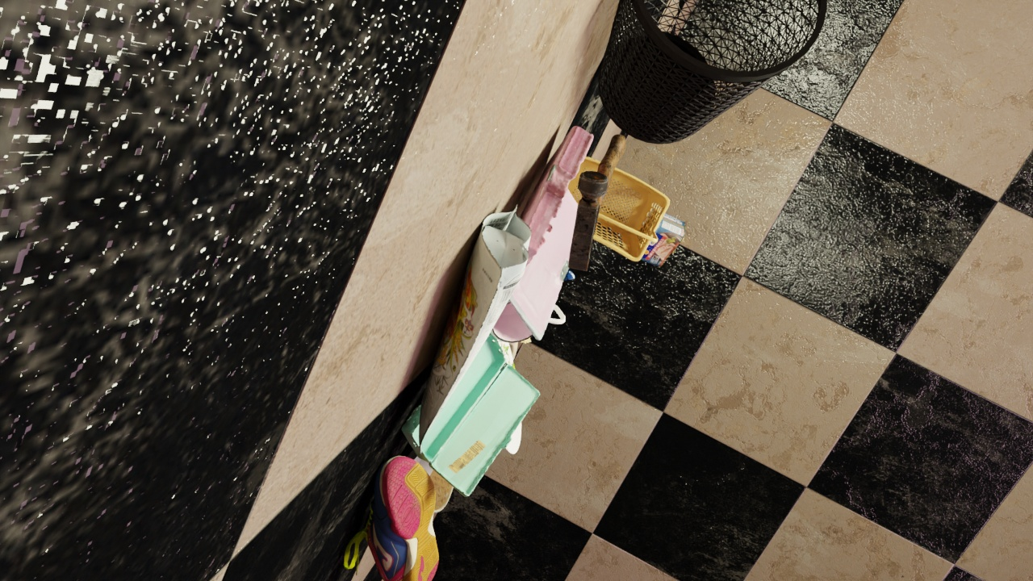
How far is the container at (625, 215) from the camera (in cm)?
125.2
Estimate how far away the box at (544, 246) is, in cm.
91.7
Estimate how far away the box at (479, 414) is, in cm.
98.1
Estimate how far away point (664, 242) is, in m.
1.288
